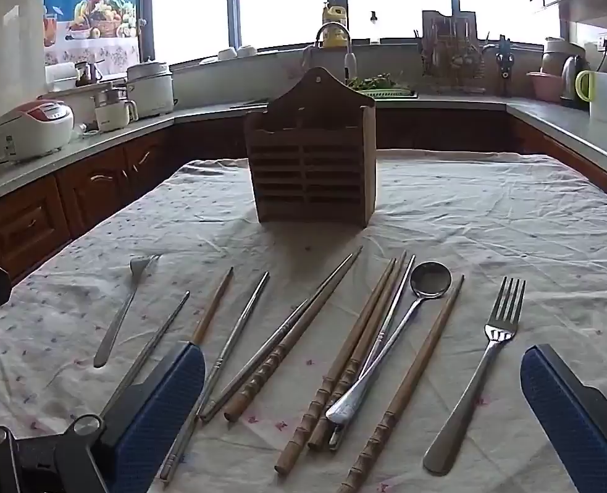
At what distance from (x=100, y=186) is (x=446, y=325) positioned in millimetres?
1333

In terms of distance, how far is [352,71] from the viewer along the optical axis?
5.623ft

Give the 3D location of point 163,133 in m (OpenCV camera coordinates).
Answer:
(-0.637, -0.494, 1.573)

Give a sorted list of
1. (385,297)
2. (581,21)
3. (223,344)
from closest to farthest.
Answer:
(223,344)
(385,297)
(581,21)

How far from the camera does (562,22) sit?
148.1 centimetres

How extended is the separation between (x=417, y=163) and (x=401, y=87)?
1.092 metres

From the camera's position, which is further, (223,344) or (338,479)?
(223,344)

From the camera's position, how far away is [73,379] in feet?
0.800

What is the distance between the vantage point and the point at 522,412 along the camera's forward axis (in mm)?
177

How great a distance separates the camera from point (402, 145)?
140.1 centimetres

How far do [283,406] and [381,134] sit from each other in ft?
4.395

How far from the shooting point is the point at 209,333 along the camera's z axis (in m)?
0.290

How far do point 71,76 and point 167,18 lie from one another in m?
0.923

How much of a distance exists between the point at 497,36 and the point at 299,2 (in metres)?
1.160

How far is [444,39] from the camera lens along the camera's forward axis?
1.468m

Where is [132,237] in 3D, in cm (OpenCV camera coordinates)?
(-23.6, -1.1, 48.5)

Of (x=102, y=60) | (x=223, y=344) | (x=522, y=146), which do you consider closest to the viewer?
(x=223, y=344)

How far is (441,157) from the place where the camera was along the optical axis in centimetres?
67.9

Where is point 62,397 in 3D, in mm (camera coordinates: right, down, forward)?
(-183, 110, 224)

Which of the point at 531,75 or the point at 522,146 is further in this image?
the point at 531,75

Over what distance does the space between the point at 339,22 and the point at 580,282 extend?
1925 millimetres

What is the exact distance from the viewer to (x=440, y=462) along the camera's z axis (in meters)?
0.163

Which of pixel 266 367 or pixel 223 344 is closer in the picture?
pixel 266 367
